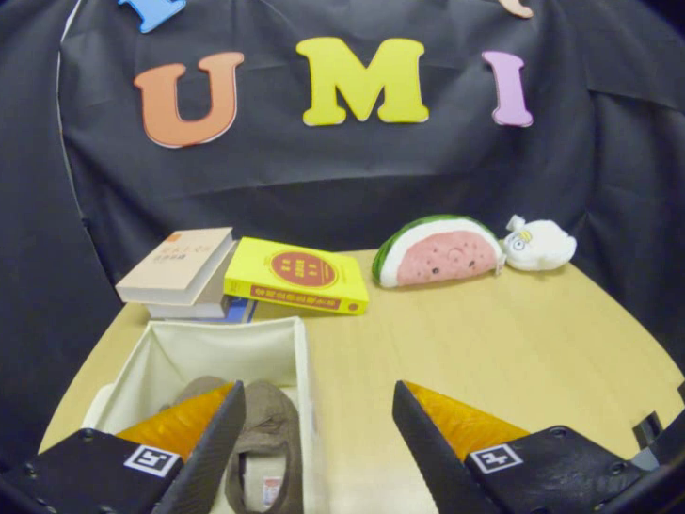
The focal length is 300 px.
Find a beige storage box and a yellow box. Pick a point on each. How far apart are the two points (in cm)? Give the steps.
Beige storage box: pixel (249, 352), depth ≈ 31.4 cm
Yellow box: pixel (278, 272), depth ≈ 55.1 cm
Gap in the image plane ≈ 8.8 cm
Depth gap = 55.1 - 31.4 = 23.7 cm
Total distance = sqrt(gap in the image plane^2 + depth gap^2) = sqrt(8.8^2 + 23.7^2) = 25.3 cm
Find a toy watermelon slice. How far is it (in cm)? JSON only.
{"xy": [442, 248], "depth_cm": 58.7}
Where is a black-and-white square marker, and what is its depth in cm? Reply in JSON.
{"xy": [150, 454], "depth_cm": 6.1}
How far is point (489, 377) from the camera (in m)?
0.376
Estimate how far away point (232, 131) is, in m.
0.748
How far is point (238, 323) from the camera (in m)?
0.495
